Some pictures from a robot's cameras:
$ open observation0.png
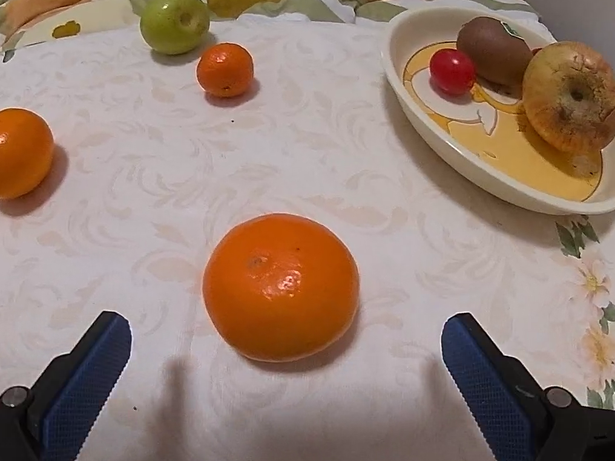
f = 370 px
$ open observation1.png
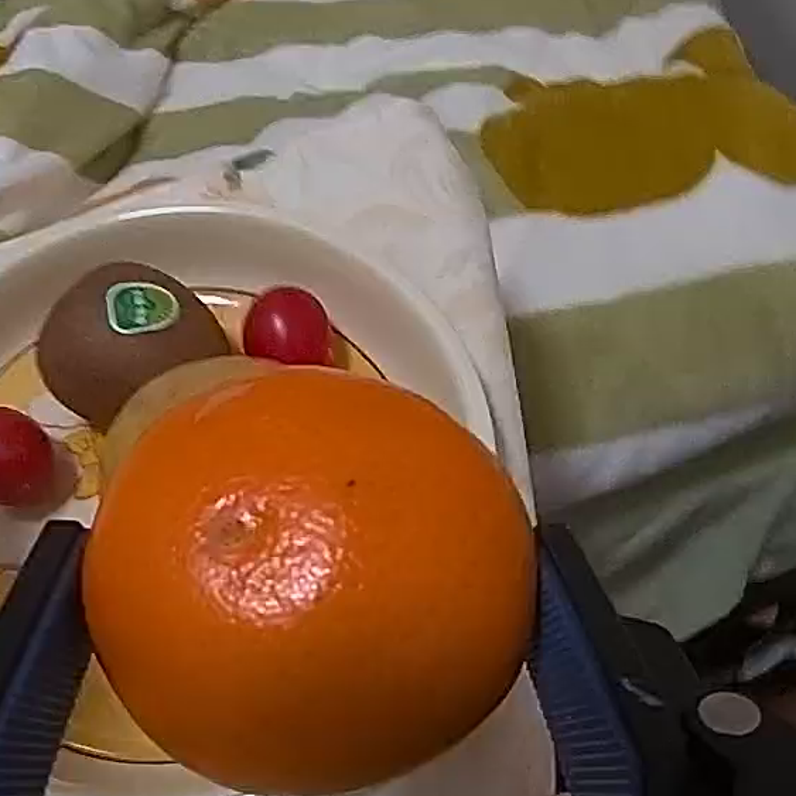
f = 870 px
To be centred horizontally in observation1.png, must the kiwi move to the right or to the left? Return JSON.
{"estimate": "right"}

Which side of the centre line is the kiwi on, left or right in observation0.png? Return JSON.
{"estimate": "right"}

